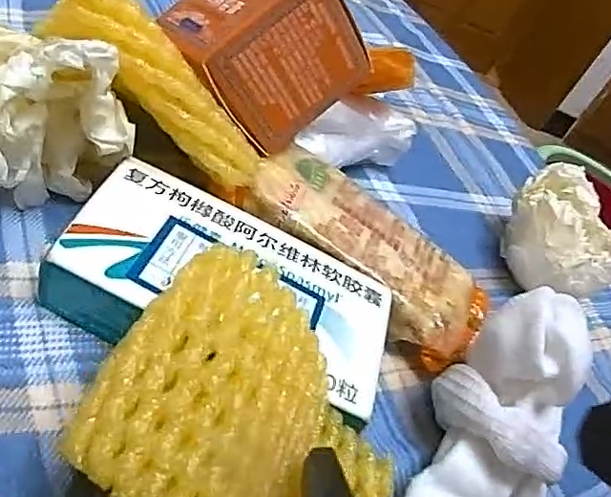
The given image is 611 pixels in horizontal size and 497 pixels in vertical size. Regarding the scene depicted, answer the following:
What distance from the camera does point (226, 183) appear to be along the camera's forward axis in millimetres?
168

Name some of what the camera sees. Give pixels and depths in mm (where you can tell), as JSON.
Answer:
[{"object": "orange box", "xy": [274, 48], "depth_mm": 166}, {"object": "yellow foam fruit net", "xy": [202, 406]}, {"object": "cracker pack", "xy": [369, 244], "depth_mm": 186}]

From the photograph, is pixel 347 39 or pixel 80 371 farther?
pixel 347 39

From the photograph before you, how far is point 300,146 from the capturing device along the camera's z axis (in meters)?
0.204

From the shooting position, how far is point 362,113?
0.771 feet

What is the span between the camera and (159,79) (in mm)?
150

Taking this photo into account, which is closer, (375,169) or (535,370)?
(535,370)

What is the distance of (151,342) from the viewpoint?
0.360 feet

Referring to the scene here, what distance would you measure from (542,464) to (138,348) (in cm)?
11.7

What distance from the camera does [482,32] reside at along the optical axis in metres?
2.332

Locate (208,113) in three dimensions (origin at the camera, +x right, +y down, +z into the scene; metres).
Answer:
(-0.026, -0.038, 0.160)

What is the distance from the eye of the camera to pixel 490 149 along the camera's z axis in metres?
0.348

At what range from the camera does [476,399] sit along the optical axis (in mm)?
156

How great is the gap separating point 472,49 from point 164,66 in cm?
249.6

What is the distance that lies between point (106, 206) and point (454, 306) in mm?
118

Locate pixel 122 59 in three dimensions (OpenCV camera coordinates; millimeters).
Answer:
(-46, -51, 144)

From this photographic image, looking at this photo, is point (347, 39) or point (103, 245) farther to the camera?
point (347, 39)

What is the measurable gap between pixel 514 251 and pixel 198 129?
0.501 ft
